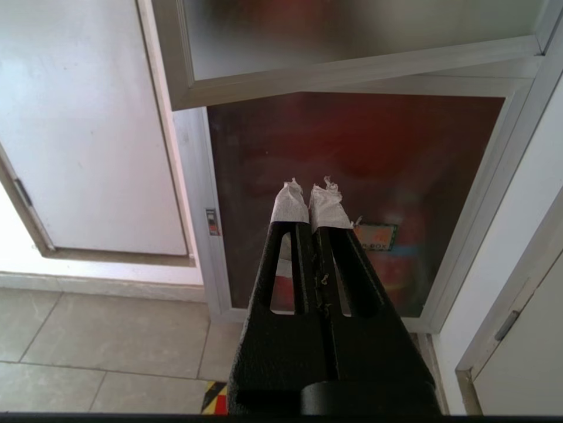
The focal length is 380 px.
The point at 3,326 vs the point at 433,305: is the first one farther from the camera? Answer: yes
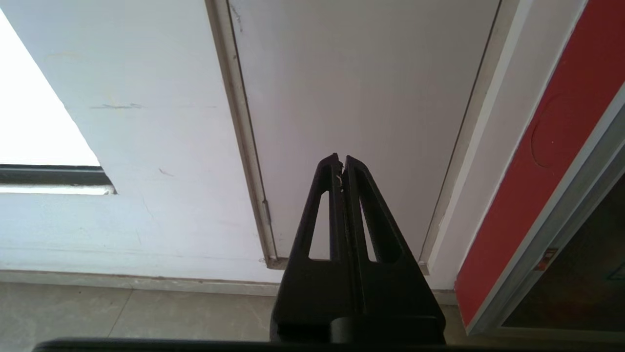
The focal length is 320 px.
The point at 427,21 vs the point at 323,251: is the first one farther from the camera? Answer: no
